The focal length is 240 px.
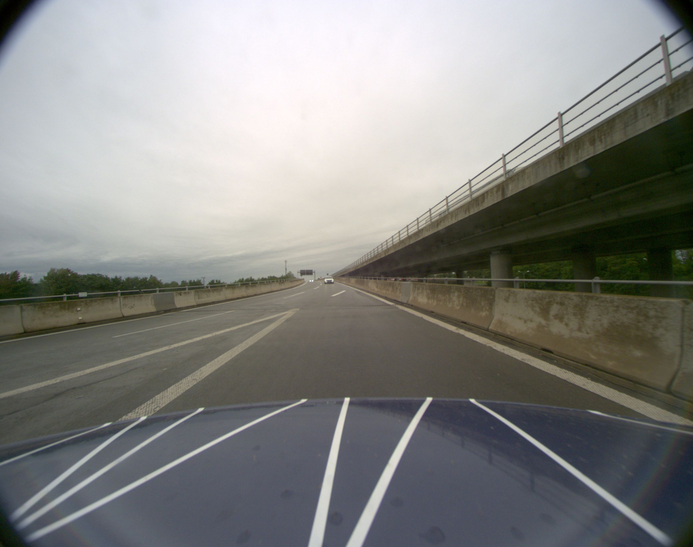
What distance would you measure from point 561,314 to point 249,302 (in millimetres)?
17447

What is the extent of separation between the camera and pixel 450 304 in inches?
296

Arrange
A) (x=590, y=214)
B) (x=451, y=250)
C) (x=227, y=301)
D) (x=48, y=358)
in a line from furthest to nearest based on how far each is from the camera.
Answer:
(x=451, y=250) → (x=227, y=301) → (x=590, y=214) → (x=48, y=358)

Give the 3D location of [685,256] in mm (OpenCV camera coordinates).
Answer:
(86169, -5167, 62203)

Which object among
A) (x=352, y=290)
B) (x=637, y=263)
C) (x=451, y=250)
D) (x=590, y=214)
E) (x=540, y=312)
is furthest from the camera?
(x=637, y=263)

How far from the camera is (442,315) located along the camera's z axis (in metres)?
7.72

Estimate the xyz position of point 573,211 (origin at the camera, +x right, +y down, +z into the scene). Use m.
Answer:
(9.40, -2.68, 10.14)

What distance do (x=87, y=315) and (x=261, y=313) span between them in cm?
699

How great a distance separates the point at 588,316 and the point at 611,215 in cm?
867

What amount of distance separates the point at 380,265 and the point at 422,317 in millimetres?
33558

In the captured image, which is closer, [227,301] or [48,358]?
[48,358]

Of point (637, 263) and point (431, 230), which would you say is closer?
point (431, 230)

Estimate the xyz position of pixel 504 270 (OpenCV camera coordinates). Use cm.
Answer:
(974, -35, 1514)

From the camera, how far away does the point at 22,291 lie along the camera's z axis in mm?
72144

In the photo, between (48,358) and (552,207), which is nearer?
(48,358)

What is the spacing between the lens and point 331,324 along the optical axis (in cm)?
851

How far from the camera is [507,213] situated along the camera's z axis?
11.4m

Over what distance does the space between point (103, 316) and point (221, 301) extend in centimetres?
746

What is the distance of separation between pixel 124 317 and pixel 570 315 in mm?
16169

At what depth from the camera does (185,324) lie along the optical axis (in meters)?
10.0

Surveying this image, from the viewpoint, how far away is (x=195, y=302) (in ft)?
52.0

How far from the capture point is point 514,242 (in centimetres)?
1367

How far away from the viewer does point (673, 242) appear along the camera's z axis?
18.1m
